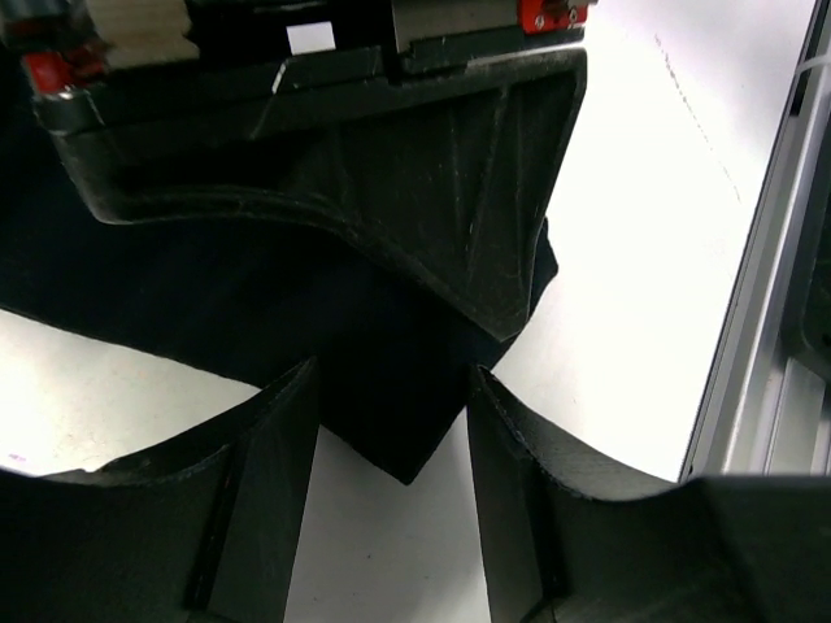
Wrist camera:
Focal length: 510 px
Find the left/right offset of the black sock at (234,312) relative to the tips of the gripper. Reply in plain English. Measured left/right from the fingertips, the black sock at (234,312) sits 4.8 centimeters left.
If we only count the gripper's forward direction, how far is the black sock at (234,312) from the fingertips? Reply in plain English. The remaining forward travel before the fingers are even with the black sock at (234,312) is 1.6 centimeters.
